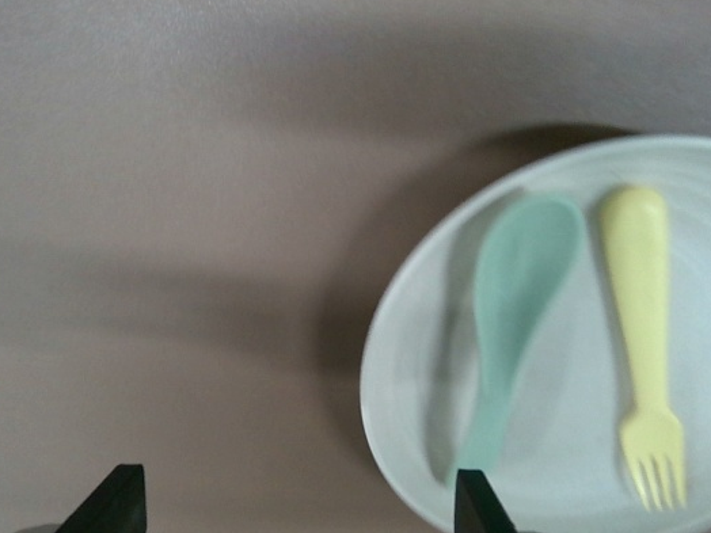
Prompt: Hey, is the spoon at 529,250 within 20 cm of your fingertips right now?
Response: Yep

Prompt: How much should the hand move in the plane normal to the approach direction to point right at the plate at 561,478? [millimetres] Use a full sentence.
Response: To line the gripper up with the plate at 561,478 in its own frame, it should move 126 mm right and 38 mm down.

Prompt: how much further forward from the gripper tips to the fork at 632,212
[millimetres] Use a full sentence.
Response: The fingertips would come level with the fork at 632,212 after a forward move of 47 mm.

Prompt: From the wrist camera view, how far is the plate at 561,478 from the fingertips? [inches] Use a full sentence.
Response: The plate at 561,478 lies roughly 6.5 in from the fingertips.

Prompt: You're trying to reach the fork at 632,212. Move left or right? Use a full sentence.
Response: Measured against the claw, the fork at 632,212 lies right.

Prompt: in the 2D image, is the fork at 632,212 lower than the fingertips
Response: Nope.

